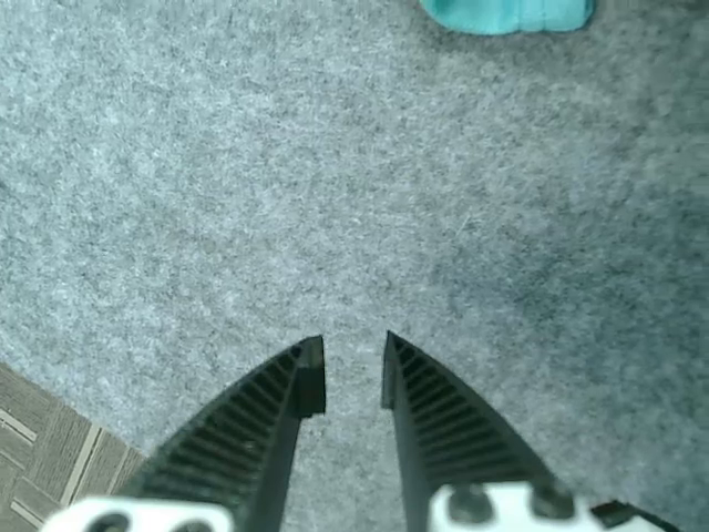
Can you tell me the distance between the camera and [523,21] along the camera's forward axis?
0.471 ft

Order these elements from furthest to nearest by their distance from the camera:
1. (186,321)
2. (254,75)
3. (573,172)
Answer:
(186,321) → (254,75) → (573,172)

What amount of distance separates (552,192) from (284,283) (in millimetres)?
97

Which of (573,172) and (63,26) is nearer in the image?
(573,172)

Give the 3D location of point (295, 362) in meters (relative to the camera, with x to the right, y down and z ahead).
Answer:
(-0.014, 0.023, 0.122)

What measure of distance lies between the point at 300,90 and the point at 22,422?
1.275 meters

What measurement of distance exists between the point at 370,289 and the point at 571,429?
0.080 meters

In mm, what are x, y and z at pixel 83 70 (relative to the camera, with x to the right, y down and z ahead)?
(-105, -77, 196)

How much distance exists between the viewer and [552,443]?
0.548 feet

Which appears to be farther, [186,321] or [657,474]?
[186,321]

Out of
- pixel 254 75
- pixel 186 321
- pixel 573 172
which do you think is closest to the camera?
pixel 573 172

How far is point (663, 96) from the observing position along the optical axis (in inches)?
5.72

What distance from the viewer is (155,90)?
7.46 inches

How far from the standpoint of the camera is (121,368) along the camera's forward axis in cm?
21.3

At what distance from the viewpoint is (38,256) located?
215 millimetres

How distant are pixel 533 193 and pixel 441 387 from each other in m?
0.081

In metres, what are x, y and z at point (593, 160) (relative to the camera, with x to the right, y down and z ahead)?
(0.073, -0.033, 0.153)

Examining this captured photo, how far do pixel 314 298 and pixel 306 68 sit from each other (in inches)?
3.19

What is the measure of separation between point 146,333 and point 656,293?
18.6cm

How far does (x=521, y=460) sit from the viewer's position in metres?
0.084

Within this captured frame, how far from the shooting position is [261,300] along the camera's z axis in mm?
190

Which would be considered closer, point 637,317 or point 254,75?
point 637,317

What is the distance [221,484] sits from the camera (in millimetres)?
84
